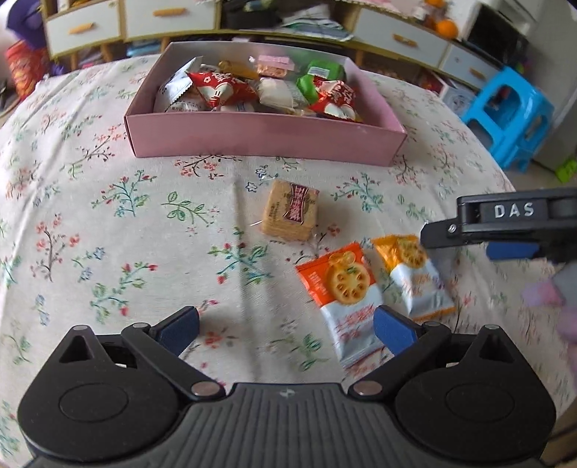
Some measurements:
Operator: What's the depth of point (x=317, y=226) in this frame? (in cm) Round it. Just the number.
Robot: 20
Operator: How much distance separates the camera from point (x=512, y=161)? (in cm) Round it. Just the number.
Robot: 98
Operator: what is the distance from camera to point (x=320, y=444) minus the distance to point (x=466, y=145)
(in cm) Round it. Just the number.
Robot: -31
